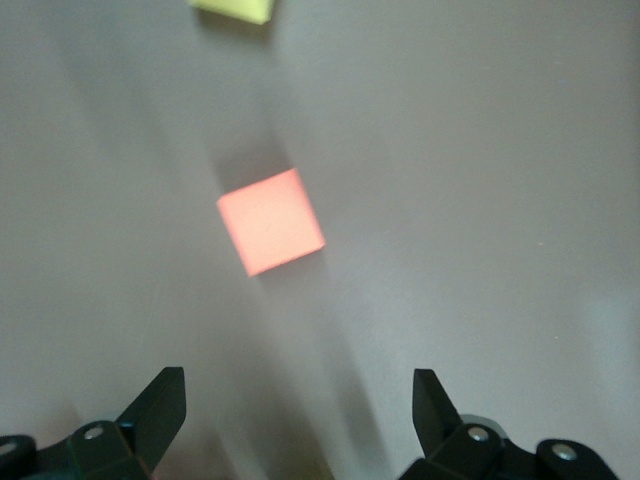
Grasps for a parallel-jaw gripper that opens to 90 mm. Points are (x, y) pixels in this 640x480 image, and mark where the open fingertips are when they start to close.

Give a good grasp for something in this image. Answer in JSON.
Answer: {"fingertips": [[227, 237], [321, 200]]}

